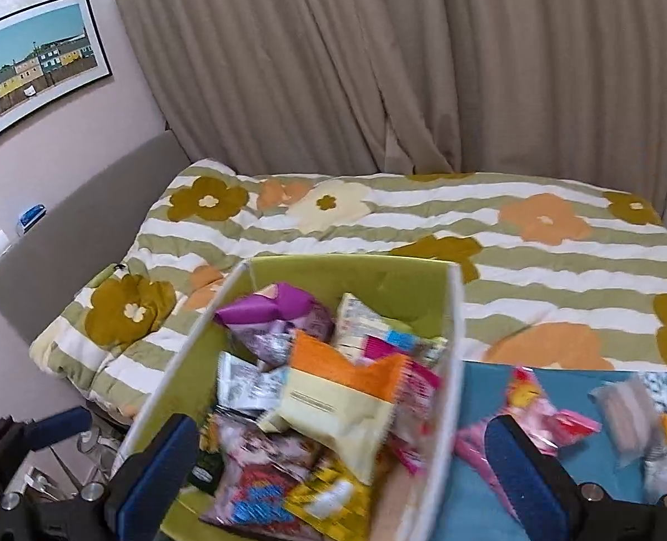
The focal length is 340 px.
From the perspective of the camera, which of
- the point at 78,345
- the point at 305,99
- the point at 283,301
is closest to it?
the point at 283,301

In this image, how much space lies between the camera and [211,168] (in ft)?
4.23

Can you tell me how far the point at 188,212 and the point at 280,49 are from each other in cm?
71.6

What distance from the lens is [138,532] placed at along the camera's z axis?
0.06m

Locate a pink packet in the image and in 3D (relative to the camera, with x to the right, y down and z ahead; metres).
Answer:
[538, 415], at (0.173, 0.114, 0.227)

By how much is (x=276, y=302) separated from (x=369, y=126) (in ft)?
3.49

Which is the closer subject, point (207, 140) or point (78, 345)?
point (78, 345)

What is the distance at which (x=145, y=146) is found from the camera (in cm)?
123.1

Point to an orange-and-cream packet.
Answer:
[339,393]

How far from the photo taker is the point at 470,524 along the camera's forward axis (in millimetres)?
217

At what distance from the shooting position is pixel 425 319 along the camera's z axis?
13.59 inches

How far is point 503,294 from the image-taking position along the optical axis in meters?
0.66

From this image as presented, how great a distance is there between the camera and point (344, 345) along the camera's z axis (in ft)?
1.00

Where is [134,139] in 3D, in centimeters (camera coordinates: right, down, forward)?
(-83.6, -59.1, 119.9)

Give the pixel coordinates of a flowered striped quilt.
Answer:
(533, 243)

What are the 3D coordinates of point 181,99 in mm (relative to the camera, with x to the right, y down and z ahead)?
(-658, -782, 1263)

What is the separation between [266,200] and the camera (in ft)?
3.93

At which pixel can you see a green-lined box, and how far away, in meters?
(339, 271), 0.368 meters

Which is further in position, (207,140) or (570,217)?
(207,140)

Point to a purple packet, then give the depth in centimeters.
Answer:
(272, 304), 32.0 centimeters

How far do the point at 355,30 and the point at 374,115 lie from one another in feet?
1.12

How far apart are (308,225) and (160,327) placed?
0.52m
